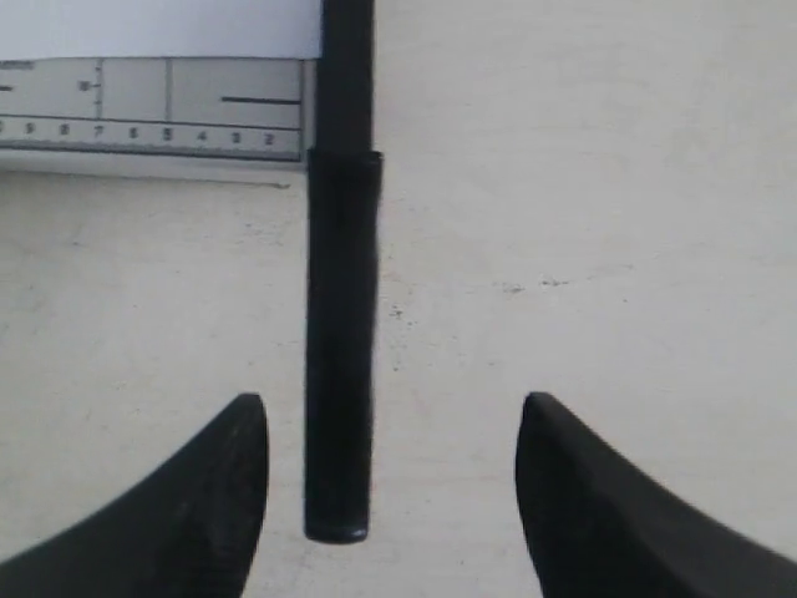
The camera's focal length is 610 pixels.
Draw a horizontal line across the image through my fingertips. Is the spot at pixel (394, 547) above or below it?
Below.
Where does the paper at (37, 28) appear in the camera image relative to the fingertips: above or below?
Above.
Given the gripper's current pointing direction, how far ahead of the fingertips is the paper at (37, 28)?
Approx. 9.9 cm.
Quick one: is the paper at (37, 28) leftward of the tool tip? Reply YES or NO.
YES
